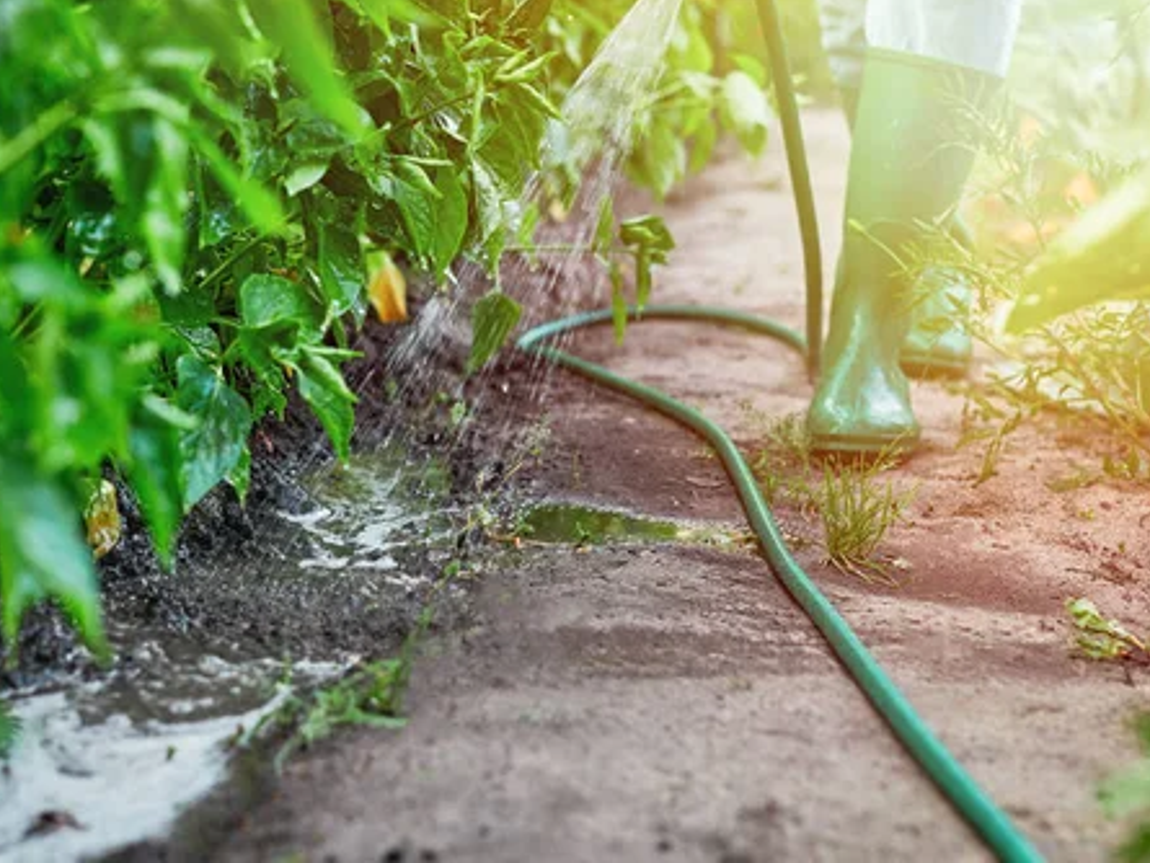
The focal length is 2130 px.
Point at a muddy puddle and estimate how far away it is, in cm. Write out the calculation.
Location: (611, 528)
Edge pixels: (518, 523), (742, 538)
Span in pixels = √((742 - 518)² + (538 - 523)²) = 225 px
True span ≈ 17.1 cm
Distance = focal length × true span / span in pixels = 2130 × 17.1 / 225 = 161.9 cm
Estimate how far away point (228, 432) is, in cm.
135.4
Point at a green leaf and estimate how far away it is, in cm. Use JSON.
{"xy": [37, 543], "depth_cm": 106.4}
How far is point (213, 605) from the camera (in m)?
1.44
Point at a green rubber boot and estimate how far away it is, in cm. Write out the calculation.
Location: (879, 236)
Edge pixels: (848, 453), (926, 60)
Span in pixels = √((926 - 848)² + (453 - 60)²) = 401 px
True span ≈ 33.7 cm
Distance = focal length × true span / span in pixels = 2130 × 33.7 / 401 = 179.0 cm
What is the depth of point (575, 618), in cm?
141.4
